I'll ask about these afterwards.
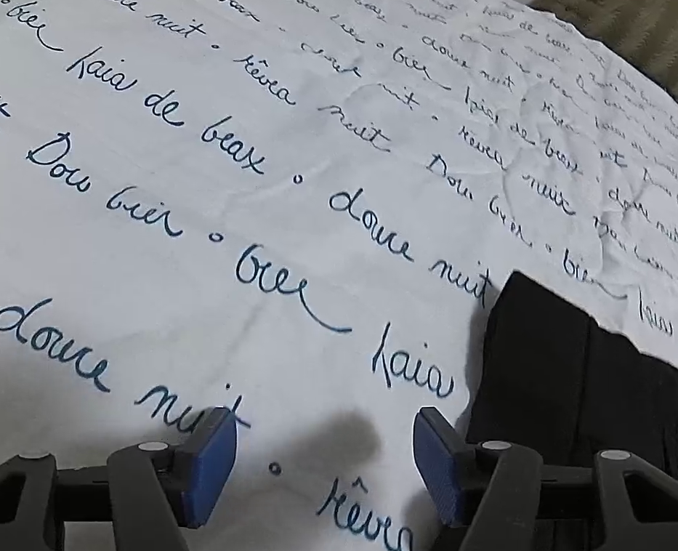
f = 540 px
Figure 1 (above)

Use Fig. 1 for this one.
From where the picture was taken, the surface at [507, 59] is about 47.4 centimeters away.
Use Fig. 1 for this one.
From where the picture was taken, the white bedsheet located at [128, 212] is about 20.2 centimeters away.
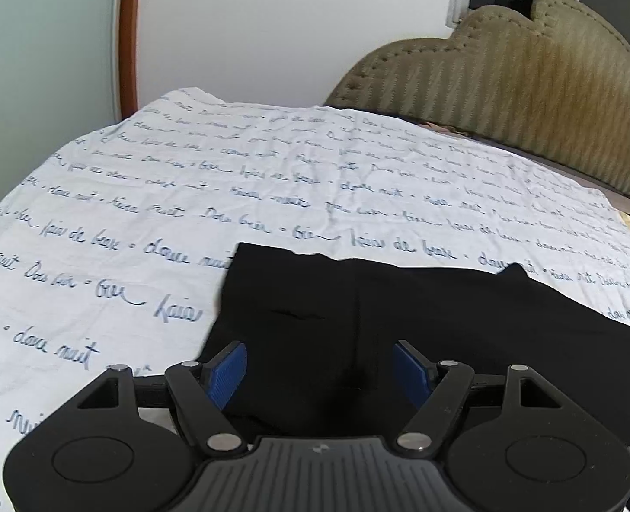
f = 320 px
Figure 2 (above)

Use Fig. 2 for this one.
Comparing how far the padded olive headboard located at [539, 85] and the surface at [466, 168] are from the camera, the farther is the padded olive headboard located at [539, 85].
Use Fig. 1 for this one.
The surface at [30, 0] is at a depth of 25.4 centimeters.
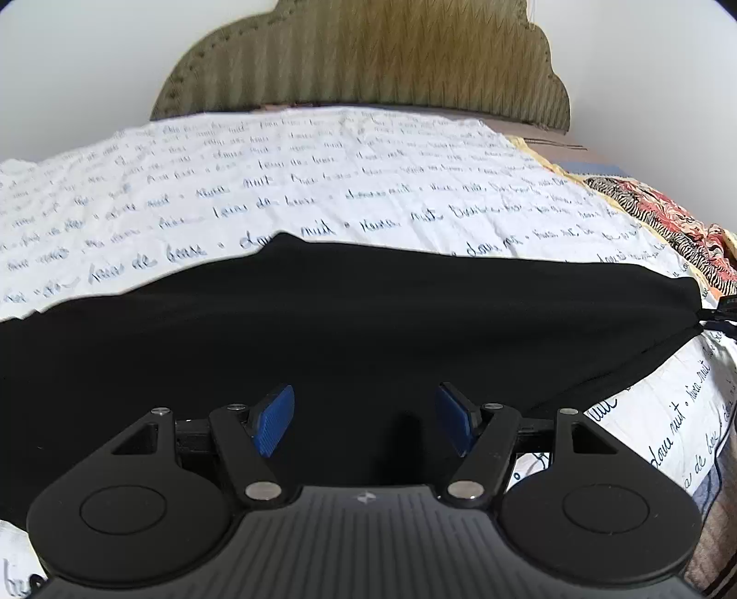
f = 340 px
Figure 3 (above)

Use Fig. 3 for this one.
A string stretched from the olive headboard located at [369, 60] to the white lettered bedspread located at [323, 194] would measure 92.8 centimeters.
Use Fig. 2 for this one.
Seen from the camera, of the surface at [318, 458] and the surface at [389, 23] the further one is the surface at [389, 23].
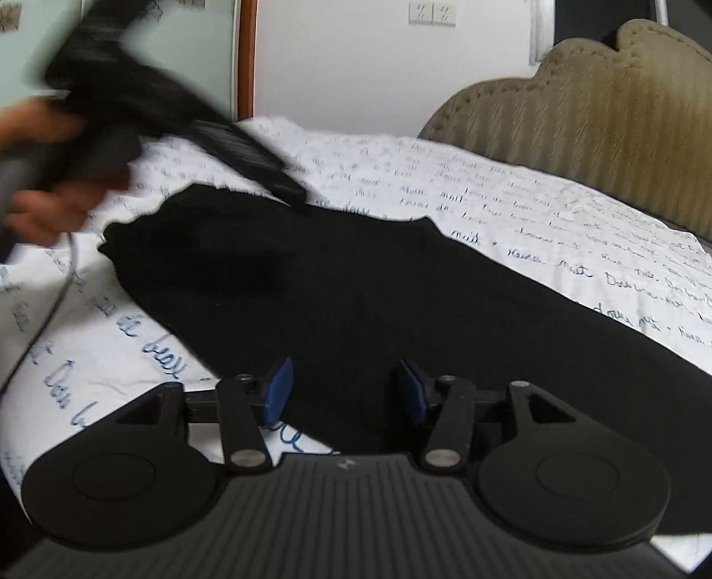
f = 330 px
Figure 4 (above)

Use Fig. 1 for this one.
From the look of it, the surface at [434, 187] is 29.2 centimeters from the camera.
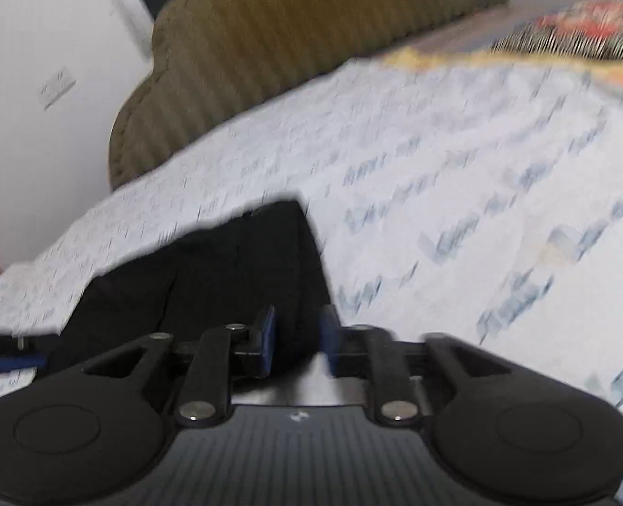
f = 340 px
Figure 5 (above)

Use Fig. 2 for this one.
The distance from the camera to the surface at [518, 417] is 5.9 centimeters.
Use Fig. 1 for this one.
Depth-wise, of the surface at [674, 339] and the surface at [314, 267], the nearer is the surface at [314, 267].
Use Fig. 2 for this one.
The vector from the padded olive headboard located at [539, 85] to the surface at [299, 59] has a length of 91.4 centimeters.
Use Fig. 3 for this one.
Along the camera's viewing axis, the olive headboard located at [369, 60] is 96.3 centimeters out.
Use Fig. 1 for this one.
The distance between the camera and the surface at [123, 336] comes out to 17.0 centimeters.
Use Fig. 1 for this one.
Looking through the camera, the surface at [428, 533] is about 17.0 centimeters away.
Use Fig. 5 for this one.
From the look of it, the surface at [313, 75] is 118.1 centimeters from the camera.
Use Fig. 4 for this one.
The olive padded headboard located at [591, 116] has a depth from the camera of 78.2 centimeters.
